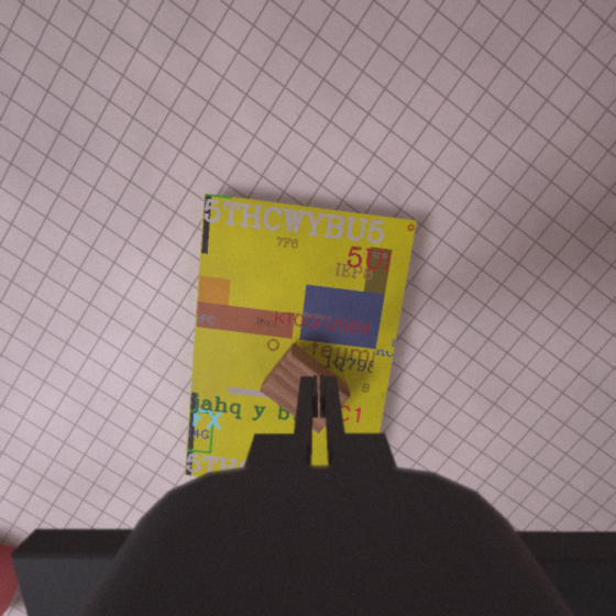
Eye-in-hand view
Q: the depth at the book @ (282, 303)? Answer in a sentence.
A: Looking through the camera, the book @ (282, 303) is about 18.8 centimetres away.
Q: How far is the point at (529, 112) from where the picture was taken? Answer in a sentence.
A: From the lens, the point at (529, 112) is about 18.4 centimetres away.
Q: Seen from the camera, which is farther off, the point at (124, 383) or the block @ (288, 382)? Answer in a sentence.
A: Depth comparison of the point at (124, 383) and the block @ (288, 382): the farther is the point at (124, 383).
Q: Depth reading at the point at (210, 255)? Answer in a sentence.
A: The point at (210, 255) appears at a camera distance of 18.4 centimetres.
